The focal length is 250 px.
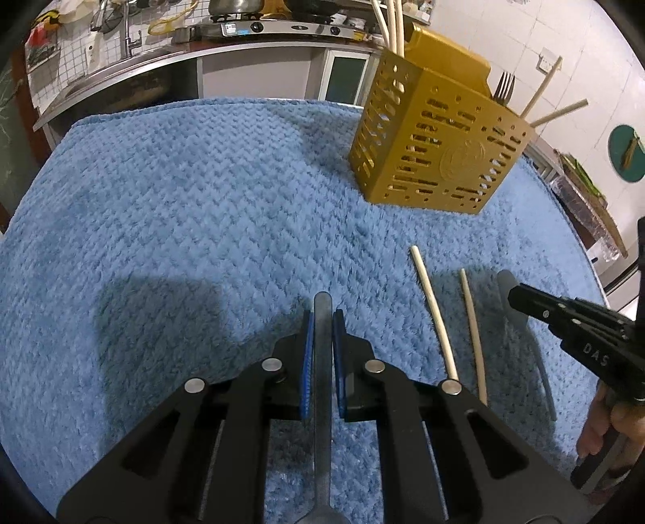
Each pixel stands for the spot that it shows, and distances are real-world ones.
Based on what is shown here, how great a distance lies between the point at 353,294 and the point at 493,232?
0.668 ft

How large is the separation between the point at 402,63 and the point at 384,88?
32mm

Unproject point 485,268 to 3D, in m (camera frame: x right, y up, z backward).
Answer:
(0.159, -0.011, -0.206)

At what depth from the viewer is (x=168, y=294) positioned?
138mm

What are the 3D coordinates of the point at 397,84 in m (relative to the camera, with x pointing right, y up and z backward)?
(0.057, 0.129, -0.148)

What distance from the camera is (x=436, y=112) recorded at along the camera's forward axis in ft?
0.471

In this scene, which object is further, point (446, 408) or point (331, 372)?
point (331, 372)

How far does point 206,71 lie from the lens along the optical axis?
642 mm

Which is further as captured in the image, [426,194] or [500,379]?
[426,194]

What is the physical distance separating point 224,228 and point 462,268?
19.9cm

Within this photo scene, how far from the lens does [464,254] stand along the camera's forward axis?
210 mm

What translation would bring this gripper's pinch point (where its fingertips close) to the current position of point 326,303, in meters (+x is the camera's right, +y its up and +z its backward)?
(0.003, 0.010, 0.000)

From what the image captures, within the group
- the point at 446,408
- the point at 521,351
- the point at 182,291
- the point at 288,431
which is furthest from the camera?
the point at 521,351

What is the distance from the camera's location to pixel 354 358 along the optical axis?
8.7 cm

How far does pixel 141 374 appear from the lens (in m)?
0.107

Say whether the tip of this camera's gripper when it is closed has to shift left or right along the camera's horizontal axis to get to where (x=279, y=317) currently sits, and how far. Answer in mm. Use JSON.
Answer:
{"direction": "left", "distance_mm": 26}

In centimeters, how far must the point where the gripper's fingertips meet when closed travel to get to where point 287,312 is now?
2.9

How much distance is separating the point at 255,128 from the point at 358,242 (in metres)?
0.188

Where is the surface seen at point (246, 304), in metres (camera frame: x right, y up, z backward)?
(-0.047, -0.030, -0.147)

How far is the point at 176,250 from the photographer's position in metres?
0.156

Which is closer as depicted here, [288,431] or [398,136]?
[288,431]

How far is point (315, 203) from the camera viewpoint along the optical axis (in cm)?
20.5

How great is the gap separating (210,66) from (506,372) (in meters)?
1.076

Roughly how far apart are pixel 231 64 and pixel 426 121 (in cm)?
93.2

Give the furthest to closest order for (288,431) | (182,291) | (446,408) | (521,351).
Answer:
(521,351) → (182,291) → (288,431) → (446,408)

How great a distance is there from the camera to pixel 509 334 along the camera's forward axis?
0.170 metres

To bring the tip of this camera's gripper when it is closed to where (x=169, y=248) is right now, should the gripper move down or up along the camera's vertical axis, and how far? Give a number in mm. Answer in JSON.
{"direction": "up", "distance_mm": 41}
